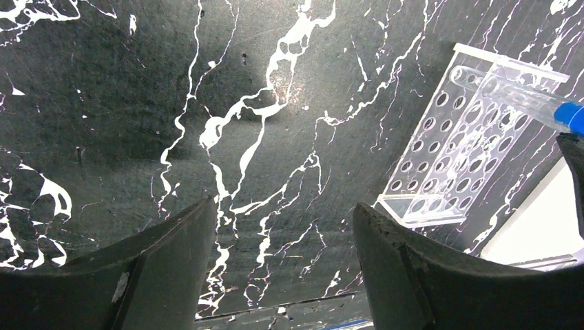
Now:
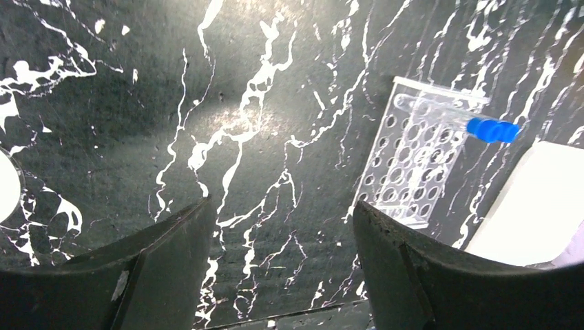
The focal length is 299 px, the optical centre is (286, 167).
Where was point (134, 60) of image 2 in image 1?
[132, 2]
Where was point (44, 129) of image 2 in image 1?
[14, 91]
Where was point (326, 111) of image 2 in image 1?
[369, 83]
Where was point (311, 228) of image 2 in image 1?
[335, 216]
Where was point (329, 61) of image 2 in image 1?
[381, 18]
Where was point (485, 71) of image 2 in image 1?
[559, 42]
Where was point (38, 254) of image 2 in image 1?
[21, 241]
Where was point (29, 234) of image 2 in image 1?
[8, 218]
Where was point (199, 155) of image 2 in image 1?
[213, 130]
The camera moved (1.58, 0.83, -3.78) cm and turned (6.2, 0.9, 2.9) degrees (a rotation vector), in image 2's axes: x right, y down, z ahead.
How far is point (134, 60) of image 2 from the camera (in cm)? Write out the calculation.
In image 1: (132, 2)
Lens distortion: small
With the camera's turn undone = (132, 2) rotated by (-6.2, -0.9, -2.9) degrees = (127, 48)
Disparity in y = 48 − 60 = -12 px
Pixels from centre = 48 − 167 = -119 px
Depth = (focal length × move down − pixels from centre × move ahead) ÷ disparity = (299 × 0.83 − (-119) × (-3.78)) ÷ (-12) = (248.17 − 449.82) ÷ (-12) = -201.65 ÷ (-12) = 16.8 cm
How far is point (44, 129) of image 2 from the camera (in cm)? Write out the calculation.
In image 1: (14, 91)
Lens distortion: small
With the camera's turn undone = (14, 91) rotated by (-6.2, -0.9, -2.9) degrees = (8, 138)
Disparity in x = 8 − 44 = -36 px
Pixels from centre = 8 − 286 = -278 px
Depth = (focal length × move right − pixels from centre × move ahead) ÷ disparity = (299 × 1.58 − (-278) × (-3.78)) ÷ (-36) = (472.42 − 1050.84) ÷ (-36) = -578.42 ÷ (-36) = 16.1 cm
